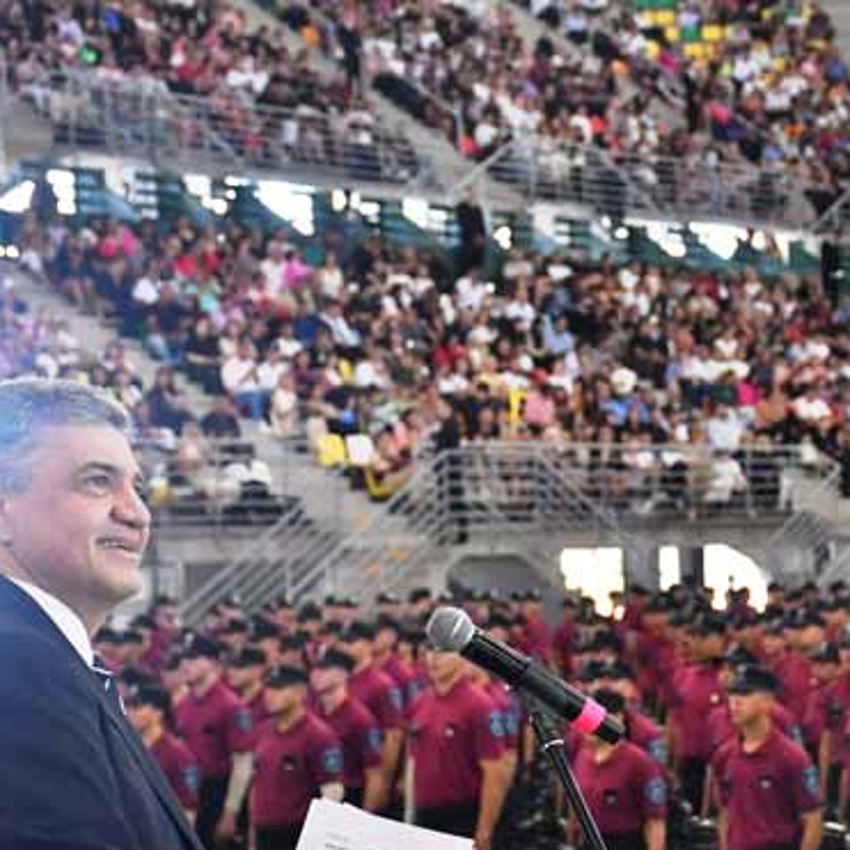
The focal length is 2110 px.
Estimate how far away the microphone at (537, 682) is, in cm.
319.5
